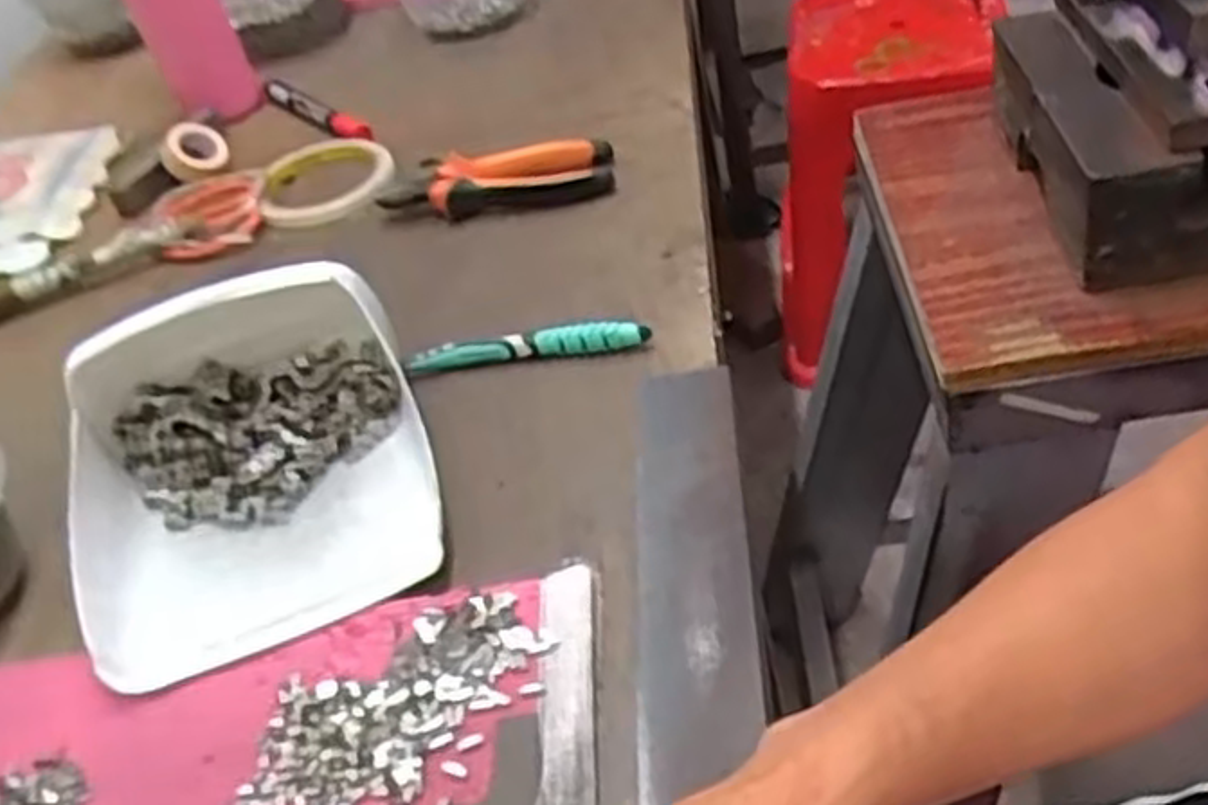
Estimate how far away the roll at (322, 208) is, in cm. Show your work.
Edges: (259, 204), (394, 159)
True span across the view ≈ 9.9 cm
Span in the image = √((394 - 259)² + (204 - 159)²) = 142 px
Focal length ≈ 1140 px
Depth = focal length × true span / span in the image = 1140 × 9.9 / 142 = 79.5 cm
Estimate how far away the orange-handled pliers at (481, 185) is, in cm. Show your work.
Edges: (375, 200), (613, 163)
True span across the view ≈ 15.8 cm
Span in the image = √((613 - 375)² + (200 - 163)²) = 241 px
Depth = focal length × true span / span in the image = 1140 × 15.8 / 241 = 74.7 cm
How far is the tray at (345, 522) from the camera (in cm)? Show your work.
Edges: (68, 553), (428, 432)
True span across the view ≈ 17.4 cm
Span in the image = √((428 - 68)² + (553 - 432)²) = 380 px
Depth = focal length × true span / span in the image = 1140 × 17.4 / 380 = 52.2 cm
